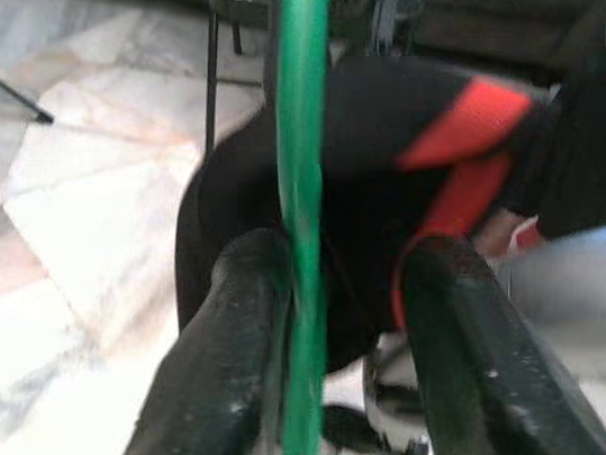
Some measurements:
How far is the point at x=64, y=287 from the point at x=48, y=64?
Options: 16.4 in | 25.9 in | 40.9 in
25.9 in
How far is the point at x=21, y=300 from the point at x=65, y=155?
Options: 13.8 in | 25.0 in
13.8 in
How far is the point at x=128, y=277 from the point at x=55, y=127?
Options: 6.7 in | 17.5 in | 10.8 in | 28.3 in
17.5 in
depth from camera for the point at x=128, y=277
Options: 66.4 in | 34.4 in
34.4 in
camera to the point at x=65, y=155 distance pls
Options: 401.6 in | 40.0 in | 186.2 in | 86.3 in
40.0 in
